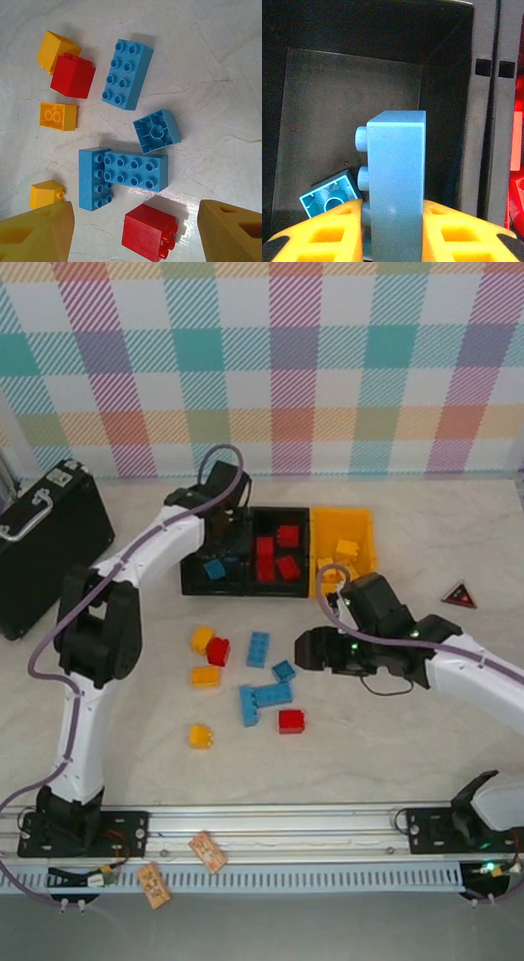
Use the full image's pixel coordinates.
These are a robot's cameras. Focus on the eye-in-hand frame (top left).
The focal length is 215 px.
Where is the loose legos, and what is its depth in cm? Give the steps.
Position in the image: (127, 74)
Edge pixels: (116, 106), (136, 42)
Span in pixels = √((136 − 116)² + (106 − 42)²) = 67 px
Actual span ≈ 6.3 cm
Depth = focal length × actual span ÷ span in pixels = 215 × 6.3 ÷ 67 = 20.2 cm
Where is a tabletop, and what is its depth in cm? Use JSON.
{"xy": [232, 82], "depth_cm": 17.3}
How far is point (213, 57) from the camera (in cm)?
18.0
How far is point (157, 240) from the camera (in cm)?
18.2
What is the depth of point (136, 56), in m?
0.199
